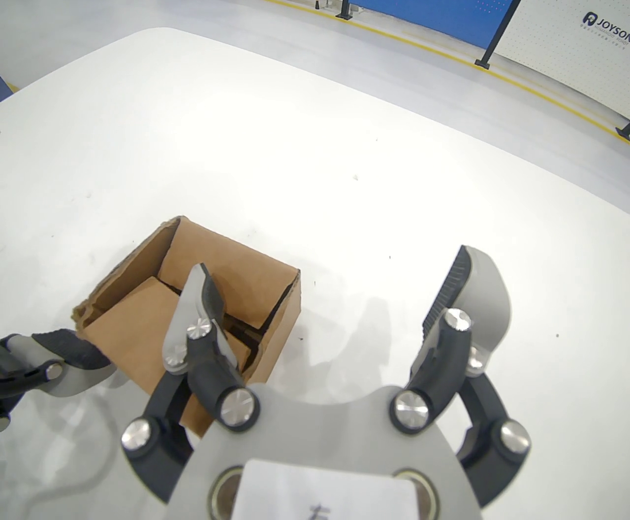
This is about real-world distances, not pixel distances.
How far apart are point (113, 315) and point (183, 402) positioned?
2.53 inches

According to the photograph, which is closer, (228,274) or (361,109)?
(228,274)

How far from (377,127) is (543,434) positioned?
371mm

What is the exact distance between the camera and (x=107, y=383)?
15.2 cm

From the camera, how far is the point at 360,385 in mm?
175

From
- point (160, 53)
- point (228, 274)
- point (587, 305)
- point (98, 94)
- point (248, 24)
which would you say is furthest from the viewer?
point (248, 24)

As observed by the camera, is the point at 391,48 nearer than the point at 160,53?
No

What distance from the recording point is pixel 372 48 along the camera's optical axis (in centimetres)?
209.9

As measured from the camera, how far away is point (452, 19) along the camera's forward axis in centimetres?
210.7

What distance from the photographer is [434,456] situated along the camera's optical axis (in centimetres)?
5.1

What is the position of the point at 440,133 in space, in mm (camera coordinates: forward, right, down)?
(347, 174, -178)

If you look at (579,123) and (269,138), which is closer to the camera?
(269,138)

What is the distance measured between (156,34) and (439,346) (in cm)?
66.0

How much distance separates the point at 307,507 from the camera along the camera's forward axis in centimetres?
4.3

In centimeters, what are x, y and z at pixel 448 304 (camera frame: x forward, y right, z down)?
(8.4, 4.4, 1.8)

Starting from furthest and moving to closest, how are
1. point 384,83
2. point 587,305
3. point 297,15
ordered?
point 297,15
point 384,83
point 587,305

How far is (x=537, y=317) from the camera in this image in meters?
0.22

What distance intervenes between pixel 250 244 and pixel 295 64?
7.027ft

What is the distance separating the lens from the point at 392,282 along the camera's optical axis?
21.9 cm

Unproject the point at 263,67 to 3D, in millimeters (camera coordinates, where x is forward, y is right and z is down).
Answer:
(379, -103, -312)

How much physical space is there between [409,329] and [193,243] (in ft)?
0.58

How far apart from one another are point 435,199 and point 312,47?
242.4 cm

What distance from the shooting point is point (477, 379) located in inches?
3.11
